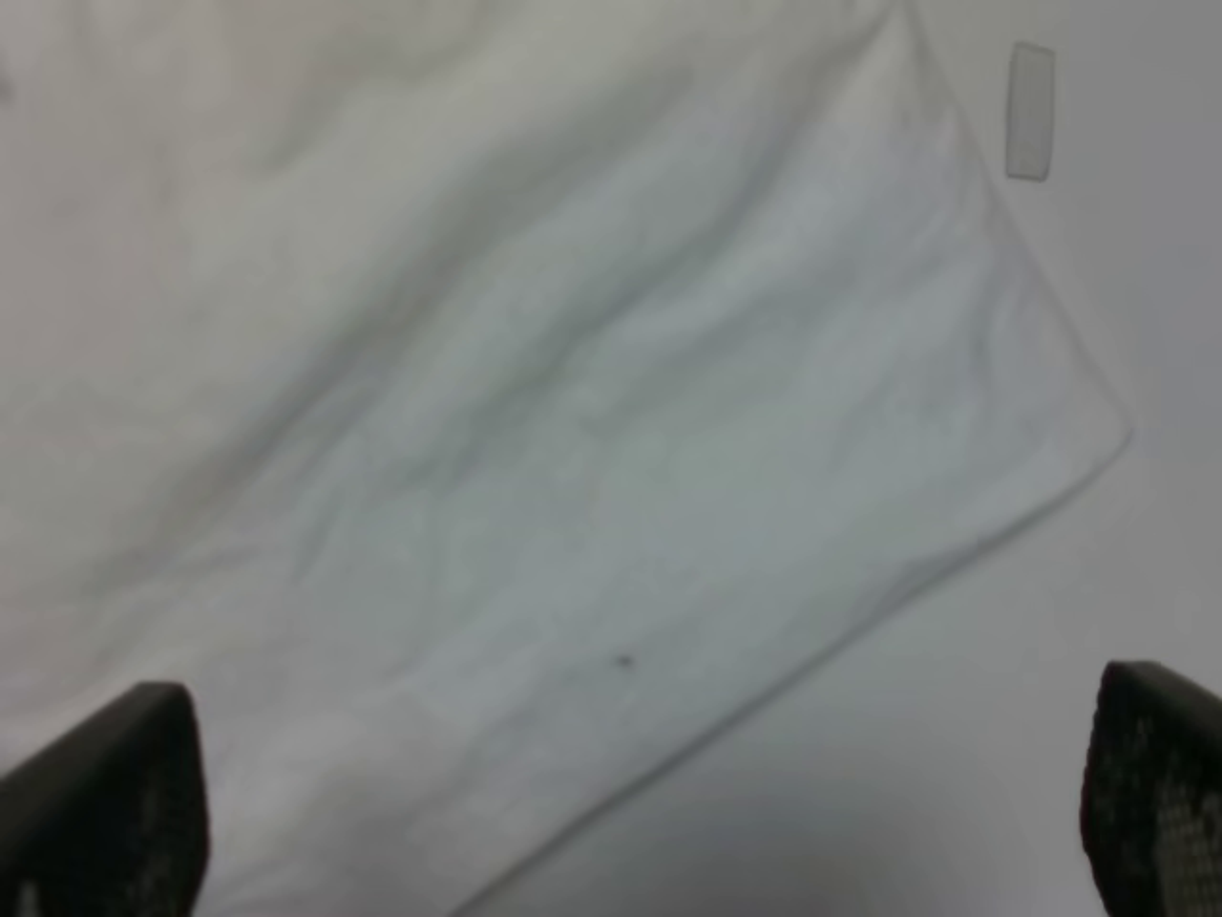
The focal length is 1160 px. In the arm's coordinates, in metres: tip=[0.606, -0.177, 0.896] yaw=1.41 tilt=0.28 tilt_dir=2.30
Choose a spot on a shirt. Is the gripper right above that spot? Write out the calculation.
Shirt: pixel (537, 423)
Where the gripper would land: (489, 474)
Gap right in the picture: about 0.010 m
Gap up in the picture: about 0.011 m
Picture right, in the arm's axes = (cos(yaw), sin(yaw)) = (cos(1.41), sin(1.41)) = (0.160, 0.987)
Picture up, in the arm's axes = (-sin(yaw), cos(yaw)) = (-0.987, 0.160)
Move = gap right * picture right + gap up * picture up = 0.010 * (0.160, 0.987) + 0.011 * (-0.987, 0.160) = (-0.009, 0.012) m
Goal = tip + move = (0.606, -0.177) + (-0.009, 0.012) = (0.597, -0.165) m
Distance to move = sqrt((-0.009)^2 + 0.012^2) = 0.015 m
Lined up (within 0.02 m)? 0.015 < 0.02, so yes
